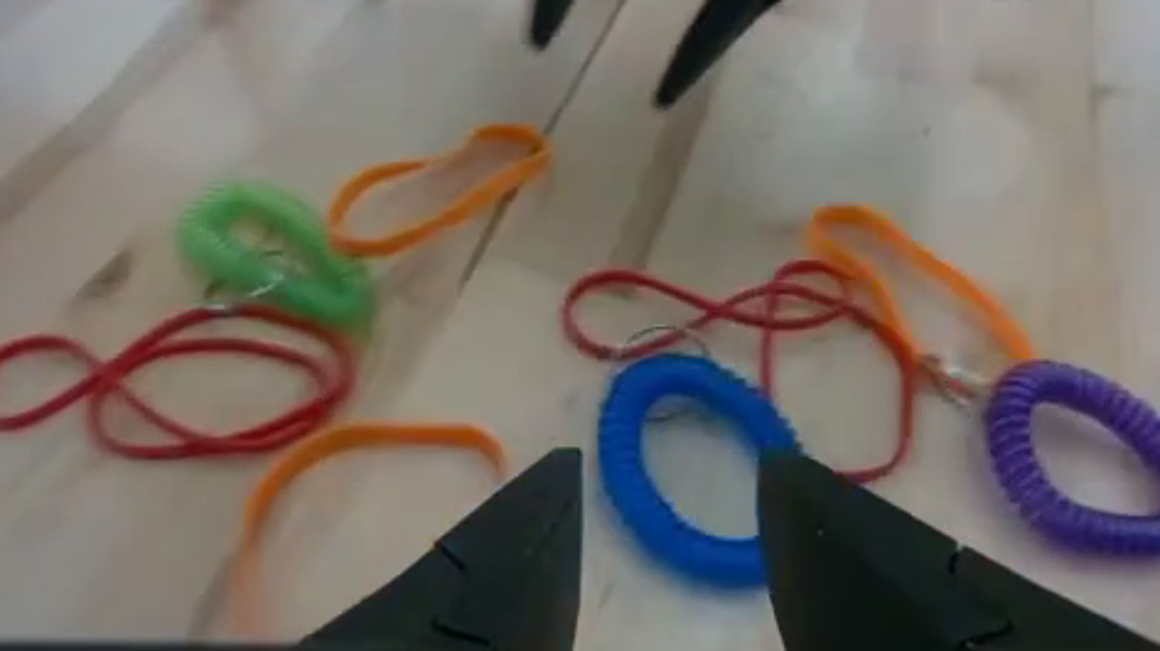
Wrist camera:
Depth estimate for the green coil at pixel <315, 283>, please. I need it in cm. 20.3
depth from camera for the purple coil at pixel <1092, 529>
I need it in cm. 17.9
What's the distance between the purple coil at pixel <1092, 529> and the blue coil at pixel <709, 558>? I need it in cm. 8.9
